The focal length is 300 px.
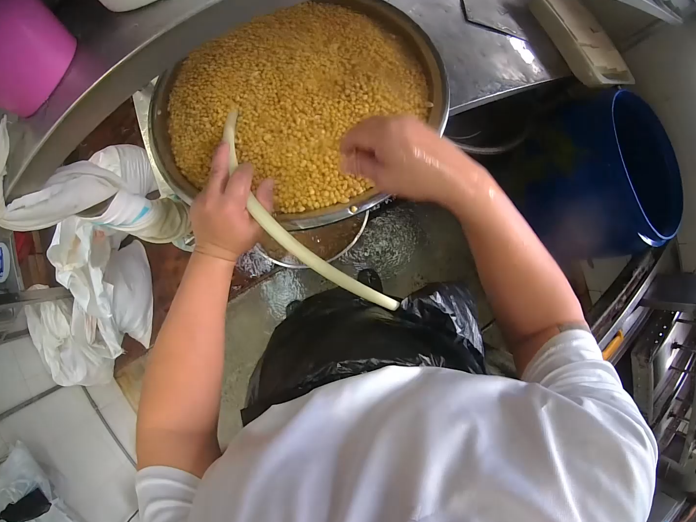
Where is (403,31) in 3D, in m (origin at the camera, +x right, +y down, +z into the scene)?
(0.094, -0.420, 0.423)

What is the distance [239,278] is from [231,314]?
0.250 metres

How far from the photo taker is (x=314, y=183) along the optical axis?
0.411 m

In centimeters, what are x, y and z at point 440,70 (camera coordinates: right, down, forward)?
(15.0, -32.3, 41.6)

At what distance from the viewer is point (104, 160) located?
90.1 cm

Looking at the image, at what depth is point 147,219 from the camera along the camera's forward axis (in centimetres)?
37.3

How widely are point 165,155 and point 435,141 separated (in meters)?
0.398

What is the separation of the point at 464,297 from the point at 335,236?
435 mm

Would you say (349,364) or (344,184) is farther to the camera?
(344,184)

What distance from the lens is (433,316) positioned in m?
0.477

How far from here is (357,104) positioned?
418 millimetres

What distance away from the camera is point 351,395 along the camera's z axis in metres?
0.244

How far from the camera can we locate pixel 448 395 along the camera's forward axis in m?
0.214

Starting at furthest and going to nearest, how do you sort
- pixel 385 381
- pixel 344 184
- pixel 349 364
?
1. pixel 344 184
2. pixel 349 364
3. pixel 385 381

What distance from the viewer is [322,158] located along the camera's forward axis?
1.361ft

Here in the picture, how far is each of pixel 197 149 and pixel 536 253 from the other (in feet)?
1.597

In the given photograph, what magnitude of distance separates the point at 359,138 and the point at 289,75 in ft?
0.770

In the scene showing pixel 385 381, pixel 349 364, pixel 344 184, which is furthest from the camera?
pixel 344 184

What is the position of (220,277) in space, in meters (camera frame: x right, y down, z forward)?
(-0.165, 0.020, 0.365)

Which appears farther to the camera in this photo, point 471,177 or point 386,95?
point 386,95

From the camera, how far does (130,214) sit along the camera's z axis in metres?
0.332

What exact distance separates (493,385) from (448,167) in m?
0.204
